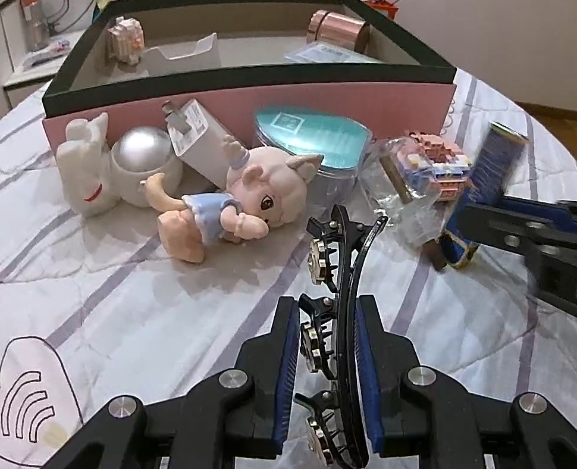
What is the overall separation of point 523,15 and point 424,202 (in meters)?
1.986

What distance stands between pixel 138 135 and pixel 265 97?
7.8 centimetres

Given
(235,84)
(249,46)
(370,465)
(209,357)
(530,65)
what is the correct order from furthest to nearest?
(530,65), (249,46), (235,84), (209,357), (370,465)

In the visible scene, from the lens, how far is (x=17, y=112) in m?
0.260

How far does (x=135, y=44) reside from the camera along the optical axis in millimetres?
293

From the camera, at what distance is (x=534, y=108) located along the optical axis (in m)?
1.852

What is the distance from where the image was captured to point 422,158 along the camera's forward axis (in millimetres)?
211

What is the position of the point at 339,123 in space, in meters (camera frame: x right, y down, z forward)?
(0.030, -0.066, 0.209)

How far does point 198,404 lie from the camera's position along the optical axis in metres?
0.073

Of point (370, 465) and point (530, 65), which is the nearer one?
point (370, 465)

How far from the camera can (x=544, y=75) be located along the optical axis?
1674mm

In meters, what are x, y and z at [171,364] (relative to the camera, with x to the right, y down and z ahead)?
(-0.049, 0.053, 0.139)

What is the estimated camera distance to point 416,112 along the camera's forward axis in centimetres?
24.5

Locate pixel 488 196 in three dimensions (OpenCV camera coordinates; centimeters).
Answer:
(9.4, -1.7, 15.5)

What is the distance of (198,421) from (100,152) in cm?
14.6

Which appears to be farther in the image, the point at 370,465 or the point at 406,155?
the point at 406,155

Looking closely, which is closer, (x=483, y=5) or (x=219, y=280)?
(x=219, y=280)

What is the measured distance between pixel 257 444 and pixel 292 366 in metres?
0.029

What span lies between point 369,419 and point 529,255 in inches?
3.64

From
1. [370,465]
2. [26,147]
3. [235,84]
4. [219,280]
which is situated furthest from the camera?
[26,147]

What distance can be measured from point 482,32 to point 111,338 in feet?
6.457

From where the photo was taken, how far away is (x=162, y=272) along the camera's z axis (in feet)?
0.555

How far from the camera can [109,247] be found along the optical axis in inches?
6.91
